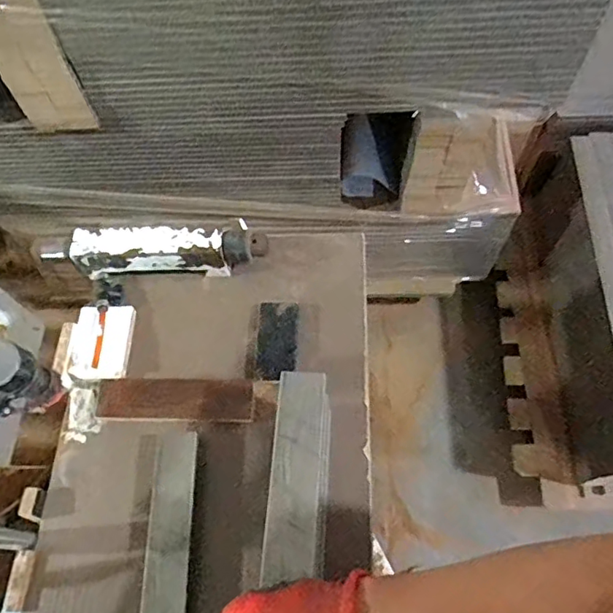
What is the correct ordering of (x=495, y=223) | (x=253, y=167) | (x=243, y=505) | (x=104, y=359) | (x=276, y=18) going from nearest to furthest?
1. (x=243, y=505)
2. (x=104, y=359)
3. (x=276, y=18)
4. (x=253, y=167)
5. (x=495, y=223)

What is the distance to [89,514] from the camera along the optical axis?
62.6 centimetres

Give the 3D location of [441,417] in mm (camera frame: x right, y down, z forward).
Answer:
(374, 309, 1524)

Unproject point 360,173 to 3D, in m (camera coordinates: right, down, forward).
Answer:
(0.132, -0.329, 1.355)

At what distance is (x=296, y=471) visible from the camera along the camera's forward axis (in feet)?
1.680

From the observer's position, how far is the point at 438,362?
5.277 feet

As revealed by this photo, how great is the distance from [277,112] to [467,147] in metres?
0.388

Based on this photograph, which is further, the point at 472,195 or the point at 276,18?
the point at 472,195

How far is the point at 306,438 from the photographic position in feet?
1.728

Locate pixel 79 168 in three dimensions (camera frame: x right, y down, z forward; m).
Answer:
(-0.500, -0.304, 1.213)

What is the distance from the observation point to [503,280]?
1.571m

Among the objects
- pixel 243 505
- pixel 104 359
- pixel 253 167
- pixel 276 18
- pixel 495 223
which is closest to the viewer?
pixel 243 505

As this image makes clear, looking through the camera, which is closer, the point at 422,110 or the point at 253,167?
the point at 422,110

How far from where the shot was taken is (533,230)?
1.555 meters

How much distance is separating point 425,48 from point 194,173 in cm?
55.1

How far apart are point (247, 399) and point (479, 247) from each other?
95.2 cm

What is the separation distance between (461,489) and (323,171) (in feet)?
2.816

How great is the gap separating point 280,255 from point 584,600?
0.517 meters

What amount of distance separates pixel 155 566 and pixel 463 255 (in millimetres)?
1128

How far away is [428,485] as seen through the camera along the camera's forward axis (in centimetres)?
139.7

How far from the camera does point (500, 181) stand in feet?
4.326

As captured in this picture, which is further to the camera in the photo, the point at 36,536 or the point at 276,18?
the point at 276,18

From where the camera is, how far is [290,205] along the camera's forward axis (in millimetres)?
1286
